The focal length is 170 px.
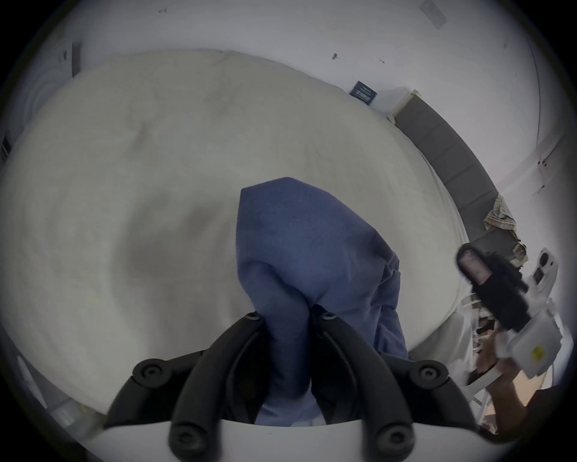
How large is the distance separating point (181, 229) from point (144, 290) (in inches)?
2.76

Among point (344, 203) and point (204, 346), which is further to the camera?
point (344, 203)

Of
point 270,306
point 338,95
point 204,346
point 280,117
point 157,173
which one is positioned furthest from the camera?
point 338,95

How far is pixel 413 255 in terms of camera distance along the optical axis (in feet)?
1.013

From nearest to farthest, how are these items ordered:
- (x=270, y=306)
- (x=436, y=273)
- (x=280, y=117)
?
(x=270, y=306), (x=280, y=117), (x=436, y=273)

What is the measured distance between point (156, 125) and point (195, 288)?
0.793ft

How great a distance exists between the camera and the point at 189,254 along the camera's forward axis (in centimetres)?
14.4

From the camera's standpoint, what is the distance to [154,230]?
135mm

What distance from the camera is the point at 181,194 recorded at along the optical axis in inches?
6.33

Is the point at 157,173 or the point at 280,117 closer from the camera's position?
the point at 157,173

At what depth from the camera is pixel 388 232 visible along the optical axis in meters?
0.293

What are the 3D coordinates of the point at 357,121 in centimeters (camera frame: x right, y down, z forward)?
(24.1, -38.8, 49.3)

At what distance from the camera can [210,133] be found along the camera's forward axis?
20.8 cm

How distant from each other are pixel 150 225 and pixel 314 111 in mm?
449

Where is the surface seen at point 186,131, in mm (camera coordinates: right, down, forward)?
(-148, -145, 192)

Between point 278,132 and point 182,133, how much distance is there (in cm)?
16.0

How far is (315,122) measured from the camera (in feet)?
1.140

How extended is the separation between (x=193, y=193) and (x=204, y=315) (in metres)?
0.126

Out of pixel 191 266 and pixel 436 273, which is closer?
pixel 191 266

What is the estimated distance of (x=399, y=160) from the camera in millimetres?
497

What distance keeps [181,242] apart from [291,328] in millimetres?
127

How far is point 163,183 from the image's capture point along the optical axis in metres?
0.155

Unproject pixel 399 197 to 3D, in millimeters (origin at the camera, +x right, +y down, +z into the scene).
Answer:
(285, -89, 377)
